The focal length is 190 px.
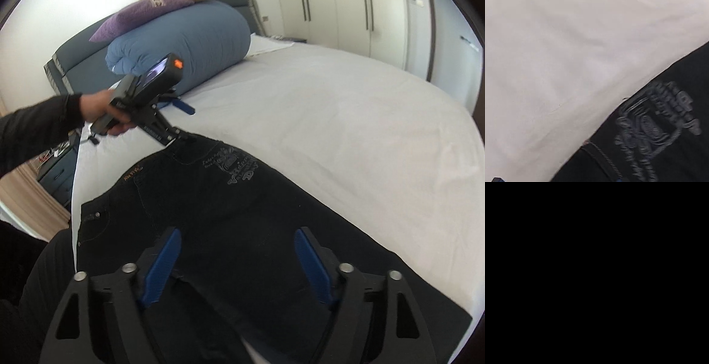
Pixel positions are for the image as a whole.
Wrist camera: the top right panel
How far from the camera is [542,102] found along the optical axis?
193mm

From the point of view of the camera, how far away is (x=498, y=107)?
0.630ft

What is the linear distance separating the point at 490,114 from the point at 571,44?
5.15 inches

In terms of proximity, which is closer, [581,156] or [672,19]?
[581,156]

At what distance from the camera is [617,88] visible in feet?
0.652

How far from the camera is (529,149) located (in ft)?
0.555

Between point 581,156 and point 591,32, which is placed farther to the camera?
point 591,32

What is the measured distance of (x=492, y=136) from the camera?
17.6cm

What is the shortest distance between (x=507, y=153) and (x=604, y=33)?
0.615ft

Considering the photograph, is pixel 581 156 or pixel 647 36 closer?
pixel 581 156

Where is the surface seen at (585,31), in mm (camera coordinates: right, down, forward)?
(-13, -80, 241)

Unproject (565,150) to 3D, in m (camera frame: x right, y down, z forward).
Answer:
(-0.029, 0.056, 0.169)

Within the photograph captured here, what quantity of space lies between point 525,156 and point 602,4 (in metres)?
0.243

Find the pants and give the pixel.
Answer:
[694, 178]

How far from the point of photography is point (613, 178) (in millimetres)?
141

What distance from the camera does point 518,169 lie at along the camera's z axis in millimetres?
159

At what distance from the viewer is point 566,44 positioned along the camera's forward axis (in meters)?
0.231

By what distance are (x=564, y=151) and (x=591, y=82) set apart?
0.261 ft
